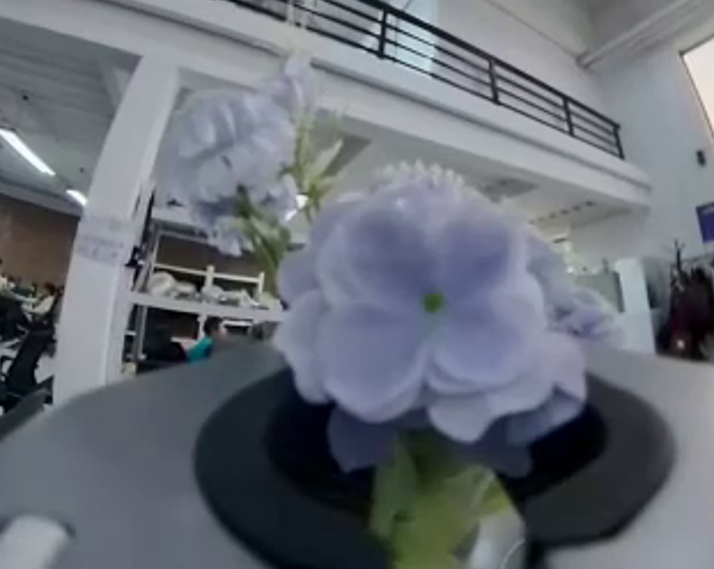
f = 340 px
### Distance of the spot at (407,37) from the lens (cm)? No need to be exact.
255 cm

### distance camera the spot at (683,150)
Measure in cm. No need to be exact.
310 cm

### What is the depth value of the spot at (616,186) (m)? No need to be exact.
3.31 m

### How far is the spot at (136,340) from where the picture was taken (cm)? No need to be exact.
206 cm

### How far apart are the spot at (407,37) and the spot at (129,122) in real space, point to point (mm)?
2412 mm

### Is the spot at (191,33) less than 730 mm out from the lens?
No

